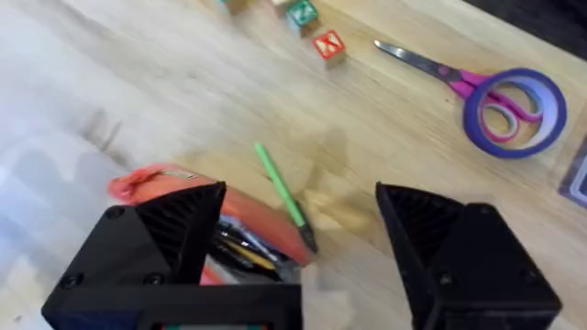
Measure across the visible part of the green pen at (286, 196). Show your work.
Real span ≈ 14.6 cm
Endpoints: (257, 143), (317, 250)
Span in pixels = sqrt((317 - 257)^2 + (250 - 143)^2) = 123 px
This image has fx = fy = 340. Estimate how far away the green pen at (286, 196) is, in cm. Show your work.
Distance from the camera = focal length * real span / span in pixels = 340 * 14.6 / 123 = 40.4 cm
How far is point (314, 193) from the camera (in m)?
0.400
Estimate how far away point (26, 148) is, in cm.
45.0
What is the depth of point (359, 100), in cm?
41.2
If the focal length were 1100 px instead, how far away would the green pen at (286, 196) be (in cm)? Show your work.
Distance from the camera = focal length * real span / span in pixels = 1100 * 14.6 / 123 = 130.6 cm
